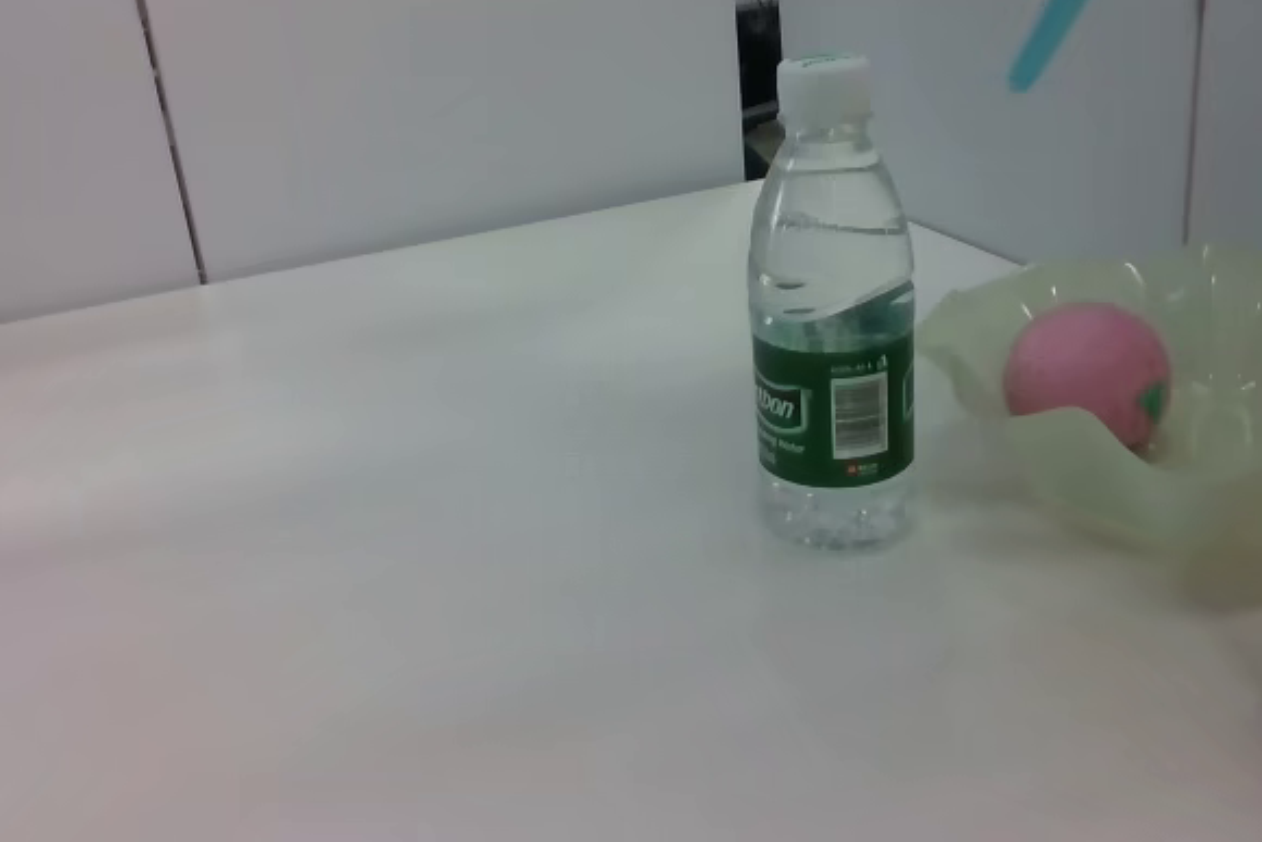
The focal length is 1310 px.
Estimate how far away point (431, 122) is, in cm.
87.7
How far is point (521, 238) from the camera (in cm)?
89.1
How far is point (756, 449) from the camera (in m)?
0.57
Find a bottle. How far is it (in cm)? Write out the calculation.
Location: (830, 242)
Edges: (831, 57), (831, 547)
Size in the image = 547 − 57 = 490 px
Real size ≈ 17.6 cm
Depth = focal length × real size / size in the image = 1310 × 17.6 / 490 = 47.1 cm
